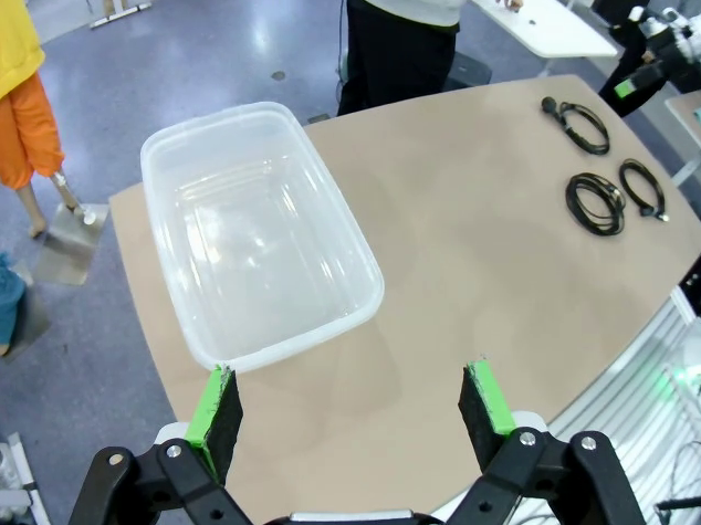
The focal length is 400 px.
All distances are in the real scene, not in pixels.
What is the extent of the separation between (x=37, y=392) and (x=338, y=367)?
4.493 feet

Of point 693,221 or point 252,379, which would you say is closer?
point 252,379

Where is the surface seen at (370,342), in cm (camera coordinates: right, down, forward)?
(2.6, 10.0, 50.0)

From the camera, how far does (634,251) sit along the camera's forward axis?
655 millimetres

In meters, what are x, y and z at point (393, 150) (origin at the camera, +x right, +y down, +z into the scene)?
(0.072, -0.189, 0.661)

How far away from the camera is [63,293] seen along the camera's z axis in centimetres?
131.1

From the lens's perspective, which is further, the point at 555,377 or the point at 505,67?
the point at 505,67

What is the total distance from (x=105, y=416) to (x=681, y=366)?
1732 mm

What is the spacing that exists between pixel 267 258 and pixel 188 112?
5.467 feet

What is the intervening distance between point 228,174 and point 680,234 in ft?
3.188

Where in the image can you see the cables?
[575, 205]

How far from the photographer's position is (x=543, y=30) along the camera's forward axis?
107.0cm

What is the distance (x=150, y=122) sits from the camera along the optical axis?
1.767 m

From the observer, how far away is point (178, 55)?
2025mm

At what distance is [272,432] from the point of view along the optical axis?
0.430 metres

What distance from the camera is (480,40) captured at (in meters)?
2.404

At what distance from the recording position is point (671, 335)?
75.8 cm

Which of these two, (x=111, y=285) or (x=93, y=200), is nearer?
(x=111, y=285)
